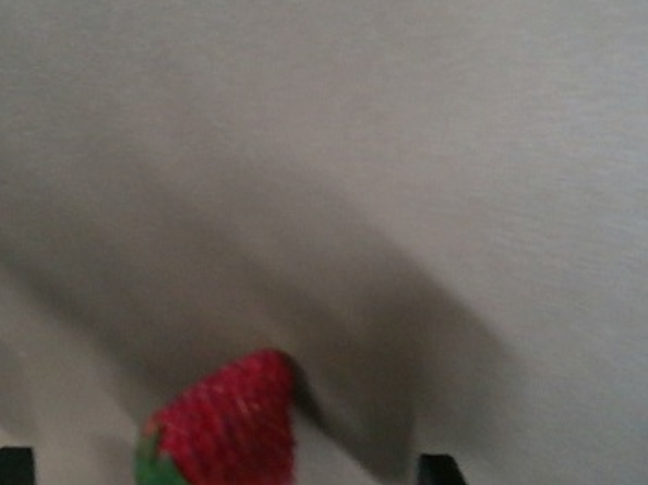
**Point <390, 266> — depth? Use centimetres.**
14.4cm

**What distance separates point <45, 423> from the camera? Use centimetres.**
16.4cm

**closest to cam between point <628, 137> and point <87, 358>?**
Point <628, 137>

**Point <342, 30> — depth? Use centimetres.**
13.2cm

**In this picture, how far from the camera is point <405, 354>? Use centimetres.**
14.9cm

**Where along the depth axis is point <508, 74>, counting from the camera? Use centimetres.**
13.1cm

